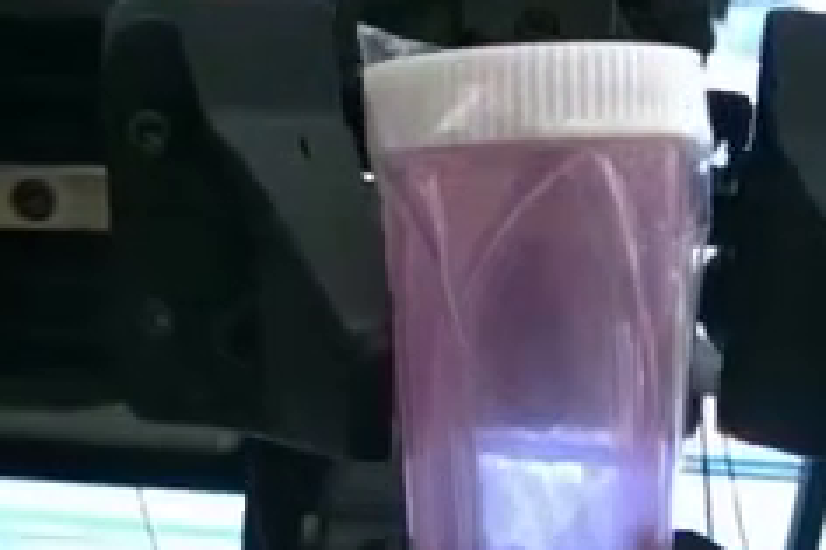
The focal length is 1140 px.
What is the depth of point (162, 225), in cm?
14.7
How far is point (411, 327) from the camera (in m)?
0.09
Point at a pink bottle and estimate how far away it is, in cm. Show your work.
Location: (540, 138)
Endpoints: (405, 453), (681, 431)
Span in the image = sqrt((681 - 405)^2 + (453 - 431)^2) = 277 px
Physical span ≈ 2.3 cm
Distance from the camera = focal length * physical span / span in the image = 1140 * 2.3 / 277 = 9.5 cm
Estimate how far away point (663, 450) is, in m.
0.09
